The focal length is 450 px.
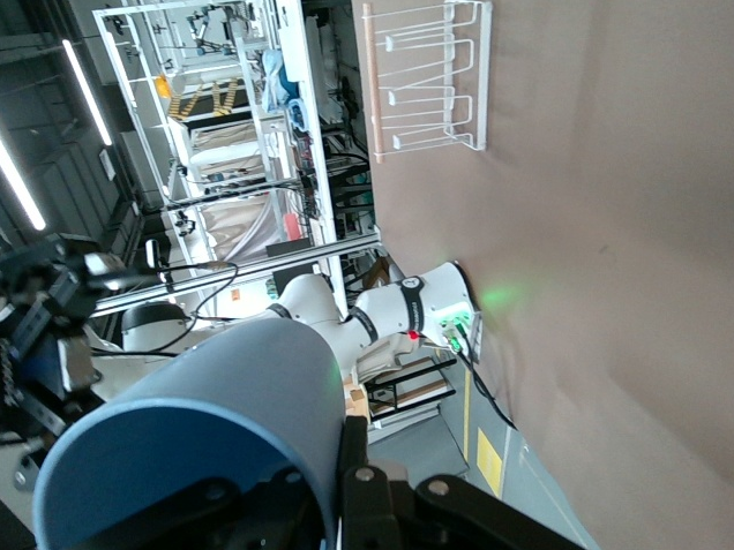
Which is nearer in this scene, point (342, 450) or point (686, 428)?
point (342, 450)

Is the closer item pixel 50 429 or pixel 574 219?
pixel 50 429

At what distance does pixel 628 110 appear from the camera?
1.614 feet

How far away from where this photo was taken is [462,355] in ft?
3.476

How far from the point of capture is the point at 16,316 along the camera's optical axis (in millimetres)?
327

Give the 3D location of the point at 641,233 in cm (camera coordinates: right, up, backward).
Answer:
(32.0, 4.8, -51.6)

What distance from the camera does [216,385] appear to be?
11.3 centimetres

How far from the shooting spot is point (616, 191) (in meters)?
0.536

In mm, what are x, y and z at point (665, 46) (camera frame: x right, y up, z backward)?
(293, 224, -433)

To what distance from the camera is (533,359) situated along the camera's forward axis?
0.826 m

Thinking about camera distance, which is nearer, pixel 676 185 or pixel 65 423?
pixel 65 423

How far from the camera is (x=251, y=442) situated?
18.4cm

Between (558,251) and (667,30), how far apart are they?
1.058 feet

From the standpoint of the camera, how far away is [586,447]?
72.4cm

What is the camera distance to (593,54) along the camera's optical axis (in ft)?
1.706

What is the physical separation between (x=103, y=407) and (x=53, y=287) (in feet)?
0.932

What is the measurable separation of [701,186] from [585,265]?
0.208 meters

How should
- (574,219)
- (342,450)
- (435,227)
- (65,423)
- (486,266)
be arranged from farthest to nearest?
(435,227)
(486,266)
(574,219)
(65,423)
(342,450)

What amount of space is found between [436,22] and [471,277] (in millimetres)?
519

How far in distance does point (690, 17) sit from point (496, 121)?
1.188ft

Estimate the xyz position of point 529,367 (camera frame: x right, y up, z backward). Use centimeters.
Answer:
(31.0, -17.7, -84.9)

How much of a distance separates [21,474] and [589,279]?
0.650 meters

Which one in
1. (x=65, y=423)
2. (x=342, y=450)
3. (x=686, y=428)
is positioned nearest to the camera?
(x=342, y=450)
